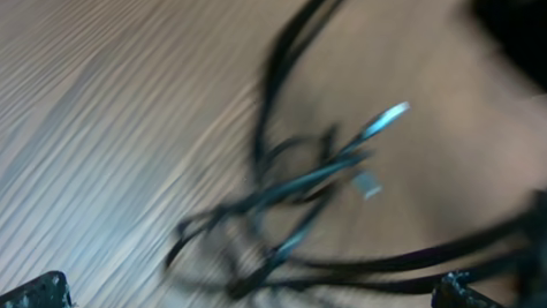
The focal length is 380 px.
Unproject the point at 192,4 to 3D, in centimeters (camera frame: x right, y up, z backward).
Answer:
(-8.5, 15.7, -39.2)

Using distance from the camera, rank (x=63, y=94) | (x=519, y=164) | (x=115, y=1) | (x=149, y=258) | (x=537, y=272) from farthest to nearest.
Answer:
1. (x=519, y=164)
2. (x=537, y=272)
3. (x=115, y=1)
4. (x=63, y=94)
5. (x=149, y=258)

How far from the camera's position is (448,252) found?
0.40 meters

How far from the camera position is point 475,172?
1.480 ft

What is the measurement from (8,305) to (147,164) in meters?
0.25

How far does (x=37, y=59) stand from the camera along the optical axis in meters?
0.31

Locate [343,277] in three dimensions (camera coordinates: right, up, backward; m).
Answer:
(0.064, -0.112, -0.341)

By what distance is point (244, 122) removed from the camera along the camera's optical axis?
0.36 metres

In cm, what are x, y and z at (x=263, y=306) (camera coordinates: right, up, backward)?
(-0.9, -12.5, -30.5)

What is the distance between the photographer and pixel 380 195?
0.39m

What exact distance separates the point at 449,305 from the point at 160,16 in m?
0.36

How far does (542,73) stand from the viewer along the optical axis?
0.490 feet

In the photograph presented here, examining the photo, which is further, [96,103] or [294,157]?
[294,157]

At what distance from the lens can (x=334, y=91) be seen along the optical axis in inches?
16.49

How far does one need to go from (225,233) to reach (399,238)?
0.585 feet

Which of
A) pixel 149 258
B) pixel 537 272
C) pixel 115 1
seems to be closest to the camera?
pixel 149 258

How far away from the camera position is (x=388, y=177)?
40.2 centimetres

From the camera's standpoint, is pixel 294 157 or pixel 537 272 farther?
pixel 537 272

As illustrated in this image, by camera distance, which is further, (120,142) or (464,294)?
(120,142)

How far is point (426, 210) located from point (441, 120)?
123 mm

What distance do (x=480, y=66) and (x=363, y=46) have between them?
19.1cm

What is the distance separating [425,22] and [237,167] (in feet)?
1.17

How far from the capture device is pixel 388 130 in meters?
0.43
